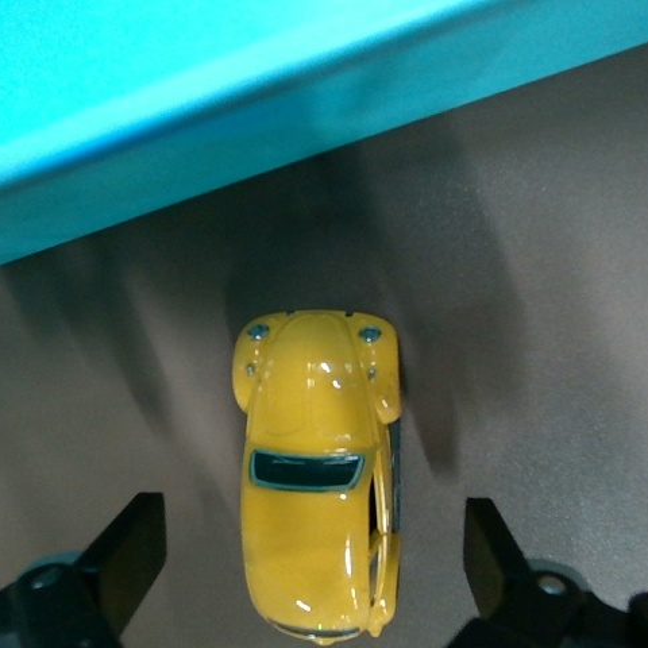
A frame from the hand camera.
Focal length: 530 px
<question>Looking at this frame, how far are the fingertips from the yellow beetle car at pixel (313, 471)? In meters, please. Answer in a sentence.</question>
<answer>From the fingertips, the distance to the yellow beetle car at pixel (313, 471) comes to 0.035 m.</answer>
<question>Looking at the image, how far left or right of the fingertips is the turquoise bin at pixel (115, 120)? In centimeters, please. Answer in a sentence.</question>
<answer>To be in line with the turquoise bin at pixel (115, 120), the fingertips should slide 2.5 cm left.</answer>
